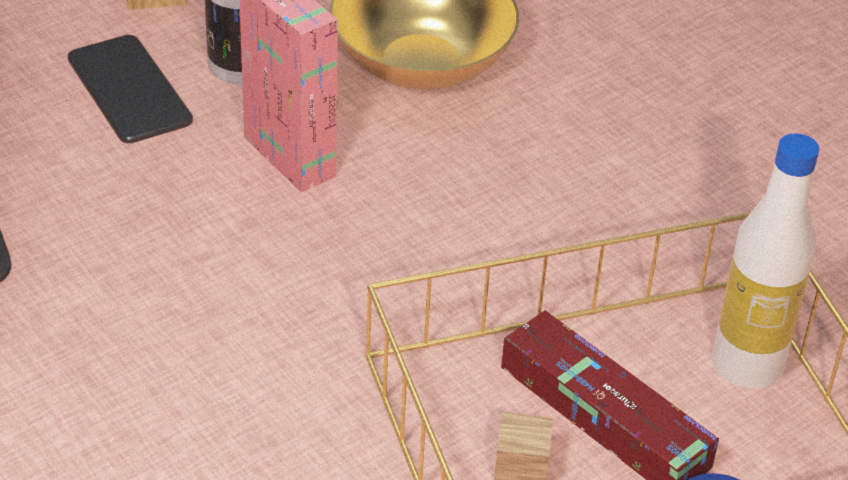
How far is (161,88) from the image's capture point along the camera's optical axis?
1.720 meters

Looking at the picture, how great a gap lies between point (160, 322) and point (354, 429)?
197mm

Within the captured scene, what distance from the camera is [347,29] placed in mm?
1765

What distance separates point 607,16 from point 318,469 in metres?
0.659

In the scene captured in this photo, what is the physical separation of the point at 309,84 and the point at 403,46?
25.5 centimetres

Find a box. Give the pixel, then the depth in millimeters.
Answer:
(607, 401), 1414 millimeters

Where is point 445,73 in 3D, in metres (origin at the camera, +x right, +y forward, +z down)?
(0.020, 1.683, -0.154)

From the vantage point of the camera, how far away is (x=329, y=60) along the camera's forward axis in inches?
61.14

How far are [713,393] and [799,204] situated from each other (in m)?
0.192

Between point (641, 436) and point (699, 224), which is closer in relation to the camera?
point (641, 436)

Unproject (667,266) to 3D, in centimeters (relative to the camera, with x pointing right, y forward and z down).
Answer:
(21.1, 158.2, 2.3)

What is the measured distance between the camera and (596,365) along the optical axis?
1.442 metres

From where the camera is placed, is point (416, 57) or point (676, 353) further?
point (416, 57)

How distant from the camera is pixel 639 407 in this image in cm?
141.1

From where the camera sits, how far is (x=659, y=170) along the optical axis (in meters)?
1.676

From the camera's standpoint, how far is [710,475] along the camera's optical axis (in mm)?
1387

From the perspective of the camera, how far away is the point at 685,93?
1.761 m

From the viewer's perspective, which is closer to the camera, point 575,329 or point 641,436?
point 641,436

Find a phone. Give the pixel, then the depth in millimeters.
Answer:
[129, 89], 1716 millimeters
